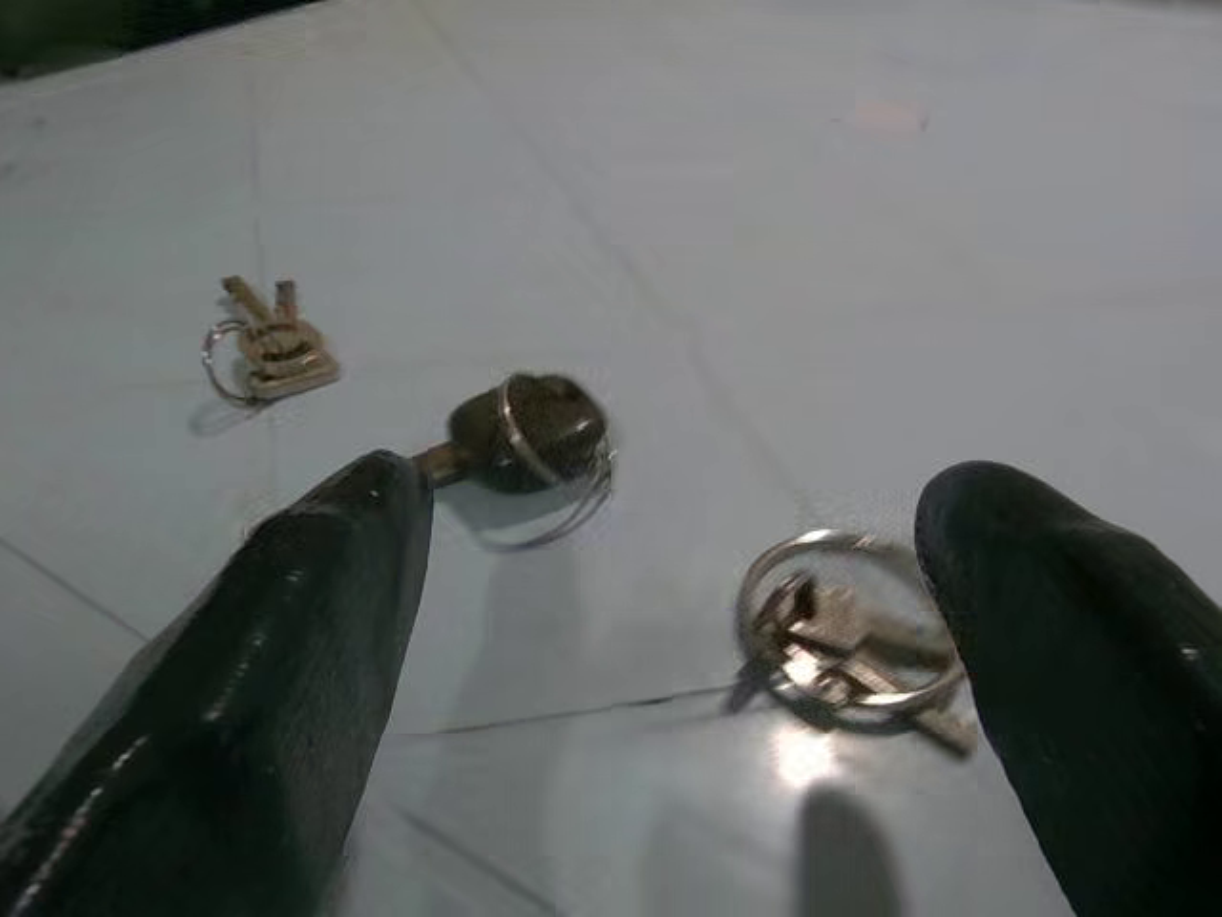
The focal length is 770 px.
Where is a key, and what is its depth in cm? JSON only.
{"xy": [531, 434], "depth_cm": 15.6}
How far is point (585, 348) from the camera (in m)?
0.19
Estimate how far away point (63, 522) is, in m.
0.15
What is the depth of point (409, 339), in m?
0.19
